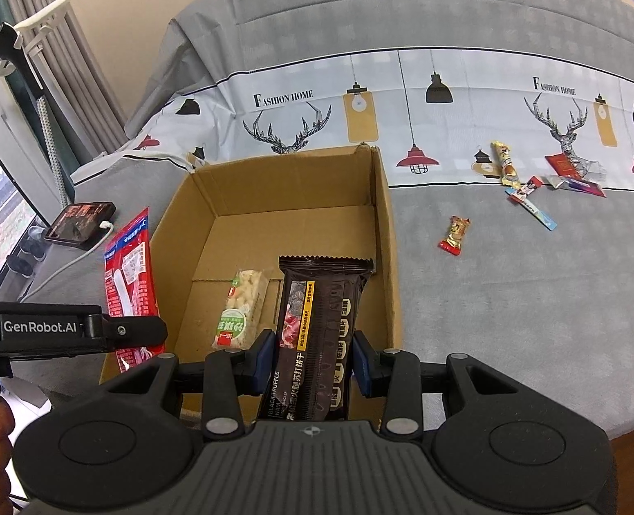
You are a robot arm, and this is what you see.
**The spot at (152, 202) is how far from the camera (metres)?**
0.403

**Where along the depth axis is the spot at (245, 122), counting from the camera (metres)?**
0.586

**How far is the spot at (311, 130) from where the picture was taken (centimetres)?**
59.3

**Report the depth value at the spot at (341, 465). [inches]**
1.8

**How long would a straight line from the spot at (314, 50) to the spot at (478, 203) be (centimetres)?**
42.9

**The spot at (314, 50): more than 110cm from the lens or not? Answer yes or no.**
No.

